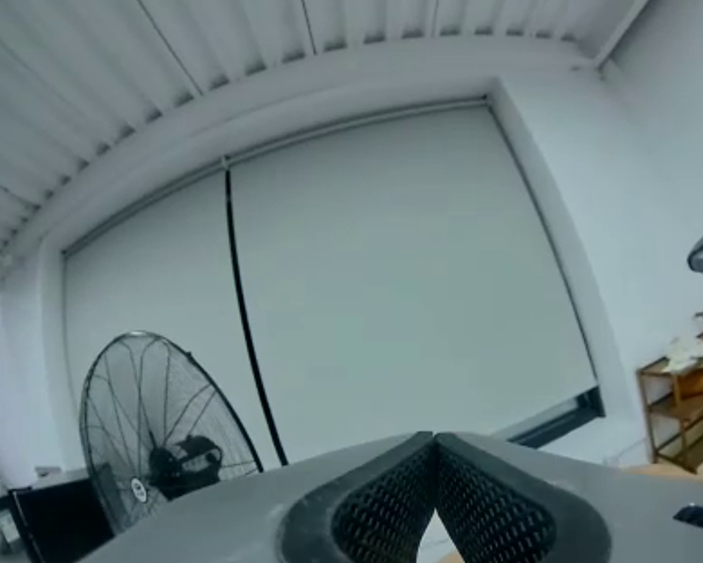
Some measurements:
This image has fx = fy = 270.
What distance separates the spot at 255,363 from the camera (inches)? The camera is 55 inches from the spot at 255,363.
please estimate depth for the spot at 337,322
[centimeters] Its depth is about 136 centimeters.
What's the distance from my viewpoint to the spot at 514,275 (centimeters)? 126 centimeters or so.
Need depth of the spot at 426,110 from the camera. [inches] Estimated at 60 inches.
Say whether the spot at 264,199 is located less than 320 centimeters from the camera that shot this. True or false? true
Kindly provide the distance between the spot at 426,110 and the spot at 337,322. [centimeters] It comes to 139 centimeters.
